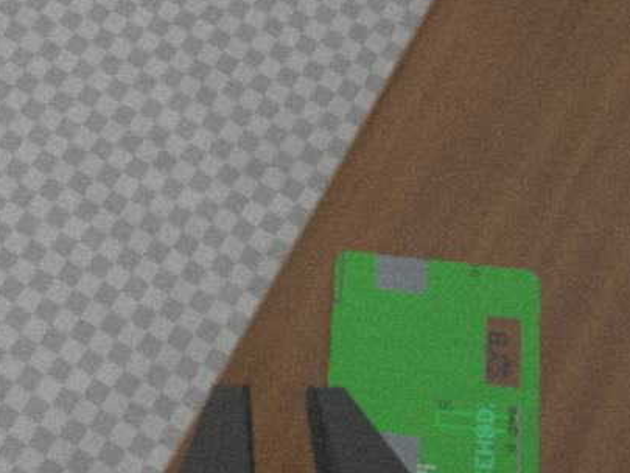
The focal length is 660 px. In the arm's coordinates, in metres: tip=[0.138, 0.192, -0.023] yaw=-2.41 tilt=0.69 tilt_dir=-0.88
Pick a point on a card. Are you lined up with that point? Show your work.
Card: pixel (448, 395)
Spot straight below the gripper: (246, 382)
Error right in the image ~ 0.052 m
Error up in the image ~ -0.002 m
Image right, in the arm's axes = (cos(yaw), sin(yaw)) = (cos(-2.41), sin(-2.41)) = (-0.744, -0.668)
Image up, in the arm's axes = (-sin(yaw), cos(yaw)) = (0.668, -0.744)
Move = error right * image right + error up * image up = 0.052 * (-0.744, -0.668) + (-0.002) * (0.668, -0.744) = (-0.040, -0.033) m
Goal = tip + move = (0.138, 0.192) + (-0.040, -0.033) = (0.098, 0.159) m
Distance to move = sqrt((-0.040)**2 + (-0.033)**2) = 0.052 m
Lined up (within 0.02 m)? 0.052 >= 0.02, so no
